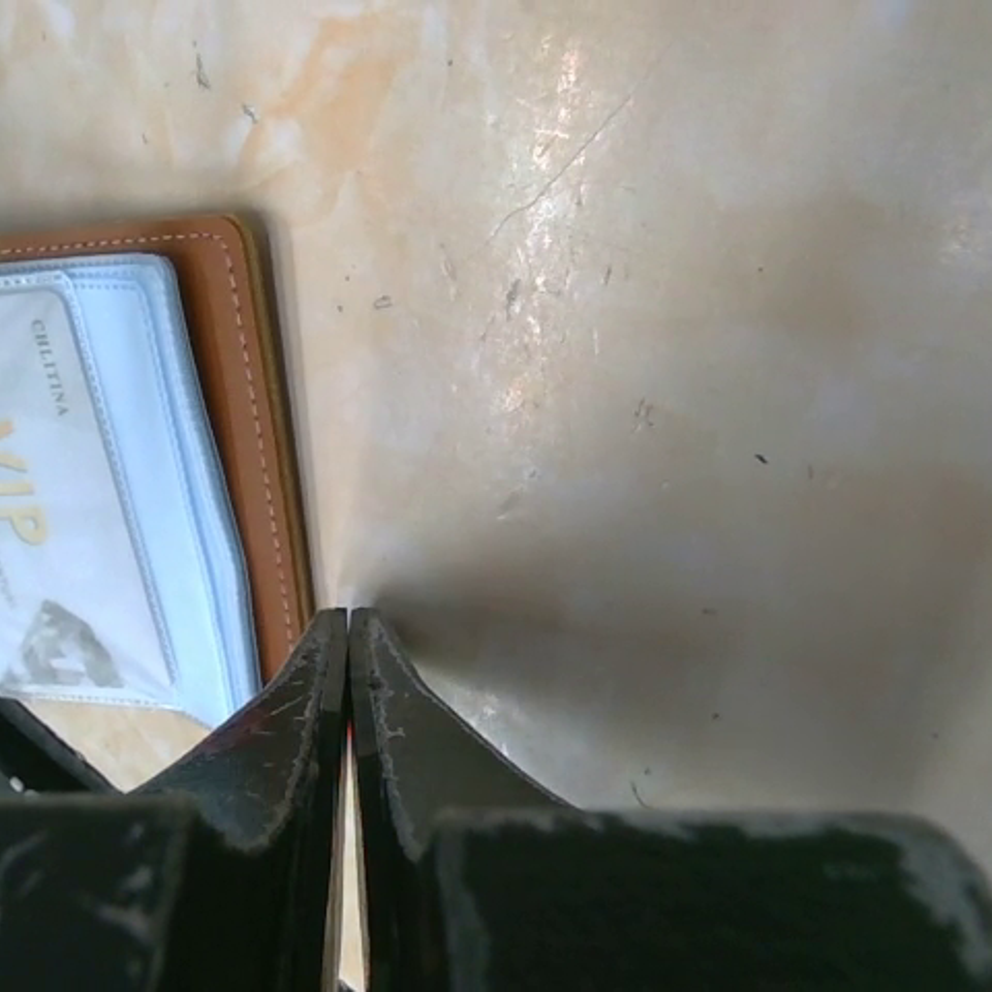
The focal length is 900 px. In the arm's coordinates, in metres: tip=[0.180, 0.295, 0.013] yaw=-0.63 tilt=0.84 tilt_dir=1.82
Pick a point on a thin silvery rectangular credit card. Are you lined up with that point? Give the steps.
Thin silvery rectangular credit card: pixel (7, 497)
Spot straight below the gripper: (365, 618)
Error right in the picture: about -0.074 m
Error up in the picture: about 0.009 m
Picture right, in the arm's axes = (cos(yaw), sin(yaw)) = (cos(-0.63), sin(-0.63)) = (0.808, -0.589)
Picture up, in the arm's axes = (-sin(yaw), cos(yaw)) = (0.589, 0.808)
Move = error right * picture right + error up * picture up = -0.074 * (0.808, -0.589) + 0.009 * (0.589, 0.808) = (-0.054, 0.051) m
New position = tip + move = (0.180, 0.295) + (-0.054, 0.051) = (0.126, 0.346) m
Length of the move = sqrt((-0.054)^2 + 0.051^2) = 0.074 m
Lined up (within 0.02 m)? 0.074 >= 0.02, so no
